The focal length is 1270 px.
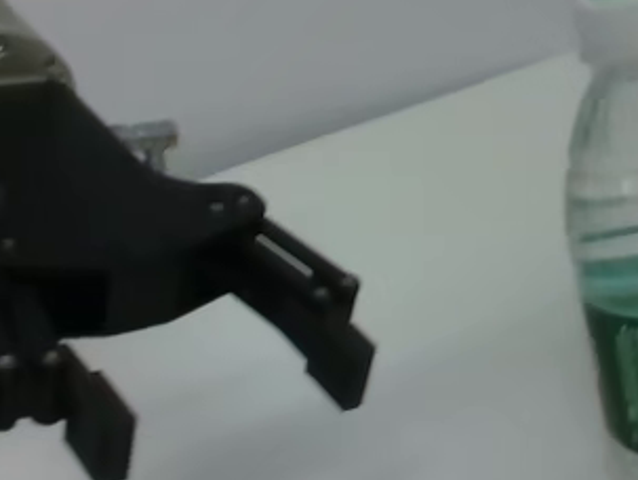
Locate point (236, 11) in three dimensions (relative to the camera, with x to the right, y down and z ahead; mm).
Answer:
(-54, -149, 832)

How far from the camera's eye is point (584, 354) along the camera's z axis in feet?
1.762

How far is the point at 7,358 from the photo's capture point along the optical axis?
30.9 cm

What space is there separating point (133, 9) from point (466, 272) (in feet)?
1.003

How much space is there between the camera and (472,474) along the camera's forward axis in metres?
0.478

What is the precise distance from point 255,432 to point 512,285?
0.149 m

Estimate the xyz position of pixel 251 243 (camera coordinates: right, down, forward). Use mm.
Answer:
(-19, 1, 359)

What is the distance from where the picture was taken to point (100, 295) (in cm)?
33.8

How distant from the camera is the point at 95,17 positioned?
80.3 cm

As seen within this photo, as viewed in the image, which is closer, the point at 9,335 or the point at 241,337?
the point at 9,335

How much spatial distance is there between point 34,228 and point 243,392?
0.839 ft

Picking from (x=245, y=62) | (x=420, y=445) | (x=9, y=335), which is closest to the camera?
(x=9, y=335)

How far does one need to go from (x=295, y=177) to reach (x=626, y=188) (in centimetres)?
45.2

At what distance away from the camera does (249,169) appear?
2.797 feet

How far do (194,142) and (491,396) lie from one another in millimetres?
389

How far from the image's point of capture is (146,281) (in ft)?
1.114

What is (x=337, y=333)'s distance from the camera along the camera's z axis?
1.149 feet

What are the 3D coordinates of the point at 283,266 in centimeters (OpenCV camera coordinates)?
(-1.0, 0.7, 35.6)

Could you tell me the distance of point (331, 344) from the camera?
0.351m

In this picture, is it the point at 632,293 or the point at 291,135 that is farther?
the point at 291,135

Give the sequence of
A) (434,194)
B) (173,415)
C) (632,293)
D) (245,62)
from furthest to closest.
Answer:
(245,62) → (434,194) → (173,415) → (632,293)

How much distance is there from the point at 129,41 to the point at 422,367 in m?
0.356

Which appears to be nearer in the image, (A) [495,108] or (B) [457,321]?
(B) [457,321]
